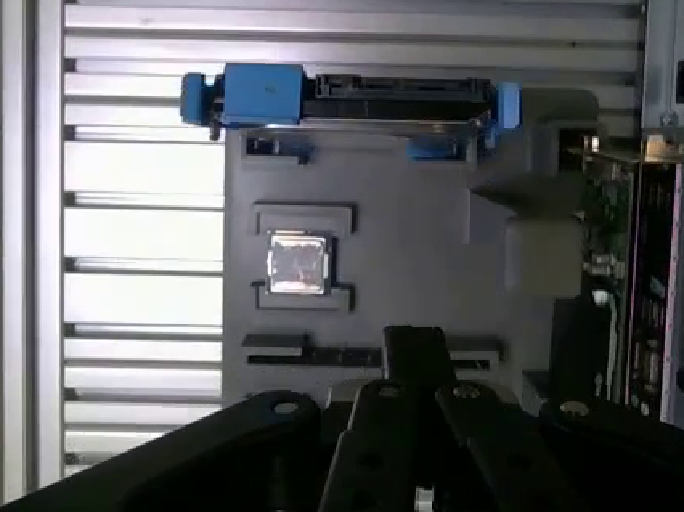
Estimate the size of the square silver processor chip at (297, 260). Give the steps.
True size ≈ 3.5 cm
Endpoints: (297, 233), (297, 294)
Size in the image = 294 - 233 = 61 px
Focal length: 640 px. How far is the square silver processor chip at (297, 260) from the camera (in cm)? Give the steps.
Distance from the camera = focal length * true size / size in the image = 640 * 3.5 / 61 = 36.7 cm
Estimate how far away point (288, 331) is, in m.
0.368
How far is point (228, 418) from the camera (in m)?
0.106
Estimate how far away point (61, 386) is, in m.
0.378
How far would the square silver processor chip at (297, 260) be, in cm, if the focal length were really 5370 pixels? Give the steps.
Distance from the camera = focal length * true size / size in the image = 5370 * 3.5 / 61 = 308.1 cm
